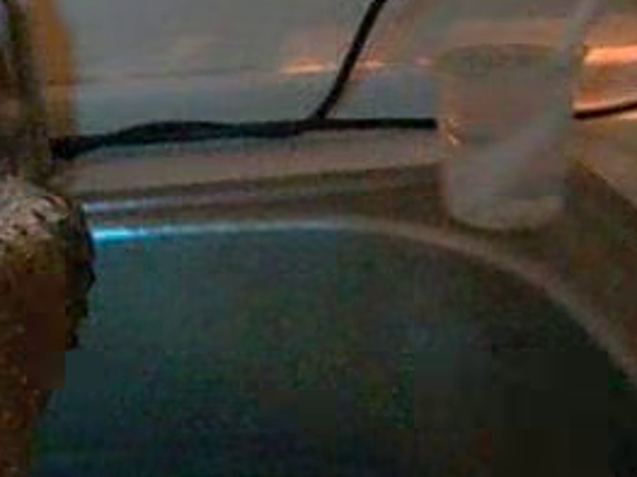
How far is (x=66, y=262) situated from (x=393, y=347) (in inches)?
13.13

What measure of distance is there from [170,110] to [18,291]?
1.403 feet

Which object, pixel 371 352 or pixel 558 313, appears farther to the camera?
pixel 371 352

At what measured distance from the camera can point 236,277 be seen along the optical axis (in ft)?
1.425

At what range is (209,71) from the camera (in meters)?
0.504

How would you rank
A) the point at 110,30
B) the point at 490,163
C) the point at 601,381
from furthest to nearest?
the point at 110,30 > the point at 490,163 > the point at 601,381

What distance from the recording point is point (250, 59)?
503mm

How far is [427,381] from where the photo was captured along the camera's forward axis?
41.2 cm

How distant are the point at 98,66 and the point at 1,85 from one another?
0.069m

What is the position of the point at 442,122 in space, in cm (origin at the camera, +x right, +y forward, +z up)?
(5.2, 41.6, 5.0)

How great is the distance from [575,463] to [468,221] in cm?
11.5

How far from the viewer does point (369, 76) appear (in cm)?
50.2

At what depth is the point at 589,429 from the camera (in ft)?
1.084

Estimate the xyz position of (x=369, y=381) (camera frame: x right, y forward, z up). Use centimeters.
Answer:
(2.2, 43.0, -6.0)

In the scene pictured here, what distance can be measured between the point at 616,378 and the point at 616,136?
0.193 metres

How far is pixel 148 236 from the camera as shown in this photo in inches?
16.85

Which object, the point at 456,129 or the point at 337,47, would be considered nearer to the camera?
the point at 456,129

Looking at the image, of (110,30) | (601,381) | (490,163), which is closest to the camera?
(601,381)

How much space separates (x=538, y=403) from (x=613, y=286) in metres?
0.050

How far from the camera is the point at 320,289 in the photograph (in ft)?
1.411

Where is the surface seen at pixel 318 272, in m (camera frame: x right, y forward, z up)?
(0.000, 0.429, -0.014)

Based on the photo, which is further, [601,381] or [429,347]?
[429,347]

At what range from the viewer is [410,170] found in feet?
1.515
